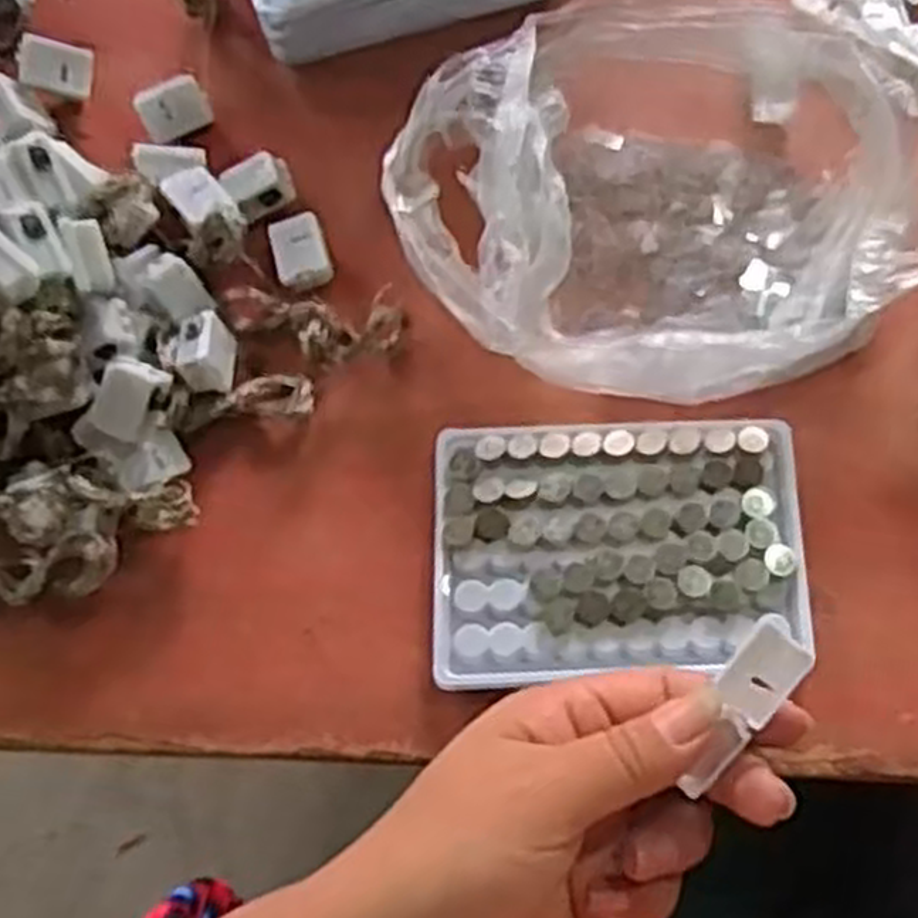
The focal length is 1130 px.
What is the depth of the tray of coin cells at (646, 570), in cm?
40.0
